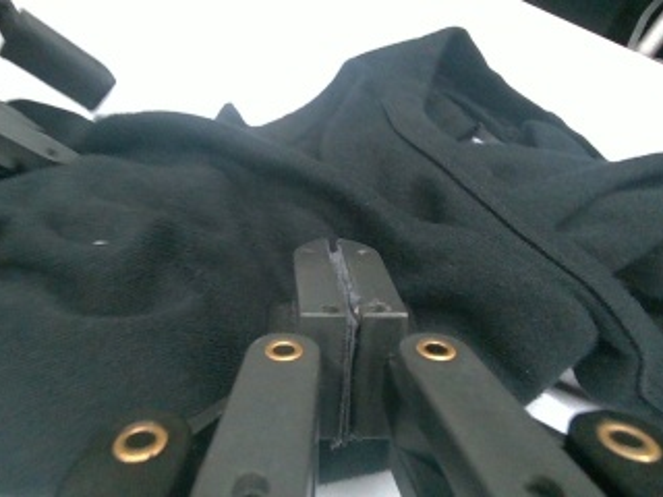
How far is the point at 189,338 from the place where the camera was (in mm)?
112

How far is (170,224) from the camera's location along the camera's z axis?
0.142 metres

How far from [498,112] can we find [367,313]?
169mm

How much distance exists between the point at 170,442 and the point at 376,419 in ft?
0.140

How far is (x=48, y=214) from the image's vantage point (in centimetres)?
14.2

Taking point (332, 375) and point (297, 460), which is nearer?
point (297, 460)

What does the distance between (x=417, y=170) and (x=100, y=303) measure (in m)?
0.114

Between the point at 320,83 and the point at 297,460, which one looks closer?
the point at 297,460

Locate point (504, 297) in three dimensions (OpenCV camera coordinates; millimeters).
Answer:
(42, 12, 114)

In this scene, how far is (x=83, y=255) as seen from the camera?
12.6cm

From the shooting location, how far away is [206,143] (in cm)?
16.6

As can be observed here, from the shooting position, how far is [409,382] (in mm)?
68

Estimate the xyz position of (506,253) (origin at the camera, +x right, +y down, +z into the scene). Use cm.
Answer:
(4.7, 0.1, 12.7)

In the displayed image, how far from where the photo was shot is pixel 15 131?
0.513 ft

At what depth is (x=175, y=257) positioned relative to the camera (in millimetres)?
136

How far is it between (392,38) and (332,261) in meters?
0.209

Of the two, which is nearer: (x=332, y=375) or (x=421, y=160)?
(x=332, y=375)
